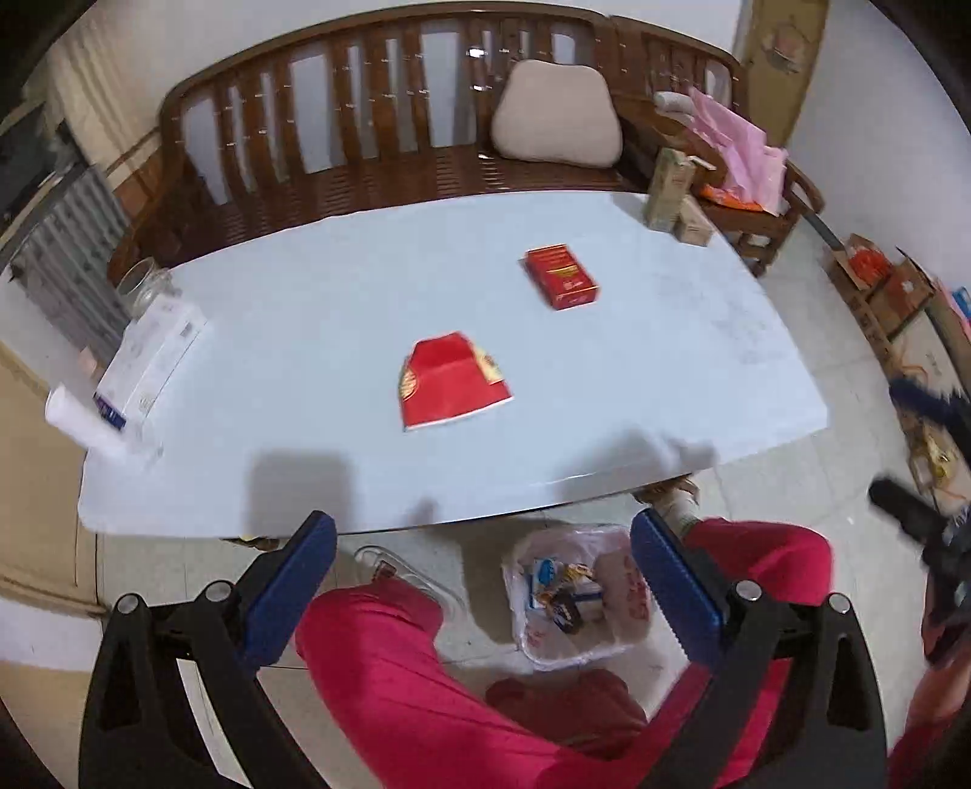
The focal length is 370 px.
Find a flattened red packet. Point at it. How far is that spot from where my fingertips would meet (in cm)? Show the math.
Where the fingertips would meet: at (481, 504), depth: about 13.1 cm
Flattened red packet: at (453, 381), depth: about 34.5 cm
Ahead = object depth - fingertip depth = 34.5 - 13.1 = 21.4 cm
Right of the fingertips: about -2.7 cm
Down from the fingertips: about -5.9 cm
Distance = sqrt(ahead^2 + right^2 + down^2) = sqrt(21.4^2 + (-2.7)^2 + (-5.9)^2) = 22.4 cm
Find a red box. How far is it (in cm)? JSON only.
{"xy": [562, 277], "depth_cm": 40.9}
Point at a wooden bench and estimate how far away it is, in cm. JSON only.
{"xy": [395, 152], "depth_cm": 104.0}
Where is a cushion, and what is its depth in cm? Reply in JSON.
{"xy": [556, 116], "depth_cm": 89.2}
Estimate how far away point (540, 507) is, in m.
0.32
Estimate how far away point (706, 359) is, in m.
0.38
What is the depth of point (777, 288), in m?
1.21
